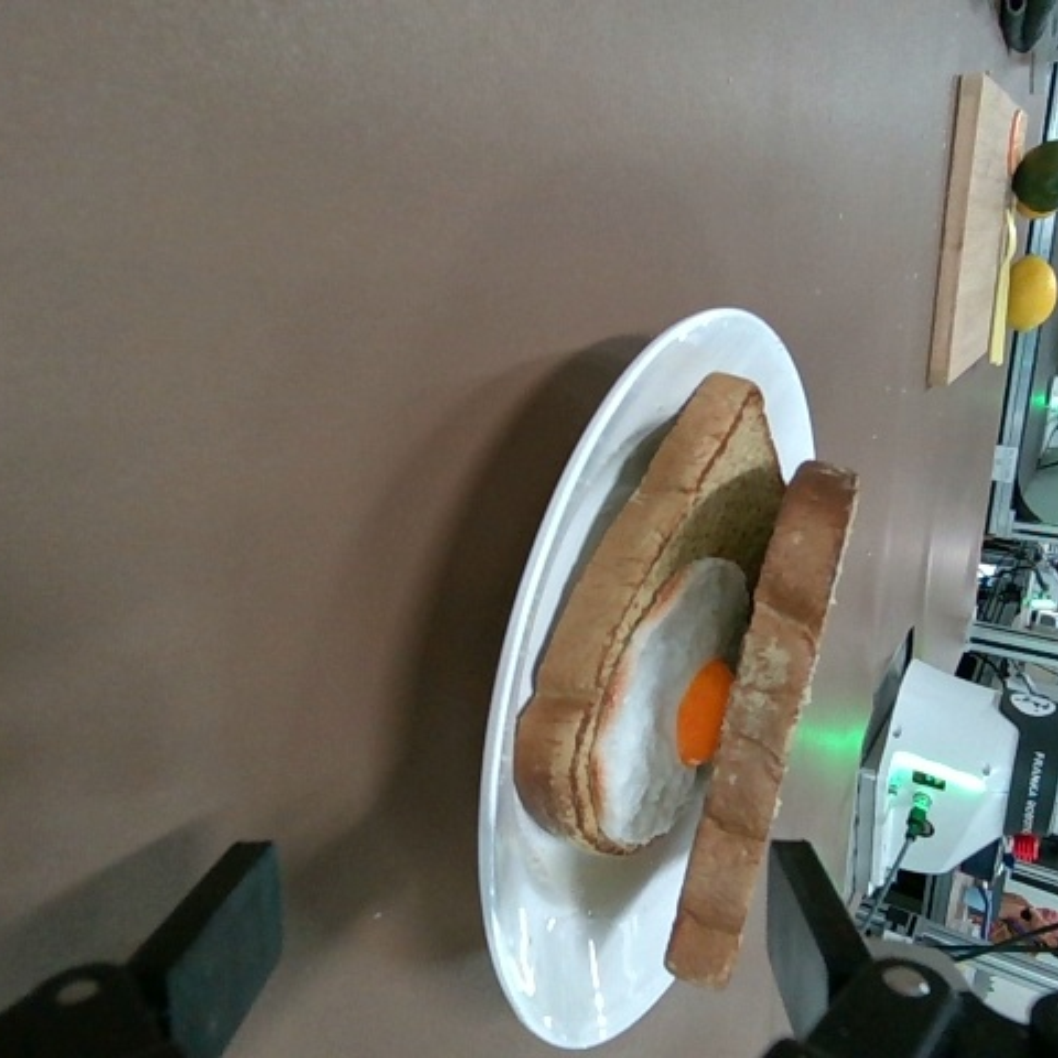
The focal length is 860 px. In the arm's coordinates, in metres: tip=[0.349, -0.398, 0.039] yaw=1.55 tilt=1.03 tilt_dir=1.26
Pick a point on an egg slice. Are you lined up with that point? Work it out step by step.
Egg slice: pixel (671, 682)
Going straight down, the gripper lands at: (346, 785)
Gap right in the image: about 0.094 m
Gap up in the image: about -0.009 m (as if seen from straight overhead; perspective puts the point's pixel above the landing spot)
Image right, in the arm's axes = (cos(yaw), sin(yaw)) = (cos(1.55), sin(1.55)) = (0.021, 1.000)
Image up, in the arm's axes = (-sin(yaw), cos(yaw)) = (-1.000, 0.021)
Move = gap right * image right + gap up * image up = 0.094 * (0.021, 1.000) + (-0.009) * (-1.000, 0.021) = (0.011, 0.094) m
Goal = tip + move = (0.349, -0.398) + (0.011, 0.094) = (0.360, -0.304) m
Distance to move = sqrt(0.011^2 + 0.094^2) = 0.095 m
Lined up (within 0.02 m)? 0.095 >= 0.02, so no
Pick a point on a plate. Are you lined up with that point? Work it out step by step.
Plate: pixel (578, 920)
Going straight down, the gripper lands at: (346, 785)
Gap right in the image: about 0.066 m
Gap up in the image: about -0.082 m
Image right, in the arm's axes = (cos(yaw), sin(yaw)) = (cos(1.55), sin(1.55)) = (0.021, 1.000)
Image up, in the arm's axes = (-sin(yaw), cos(yaw)) = (-1.000, 0.021)
Move = gap right * image right + gap up * image up = 0.066 * (0.021, 1.000) + (-0.082) * (-1.000, 0.021) = (0.083, 0.064) m
Goal = tip + move = (0.349, -0.398) + (0.083, 0.064) = (0.432, -0.334) m
Distance to move = sqrt(0.083^2 + 0.064^2) = 0.105 m
Lined up (within 0.02 m)? 0.105 >= 0.02, so no
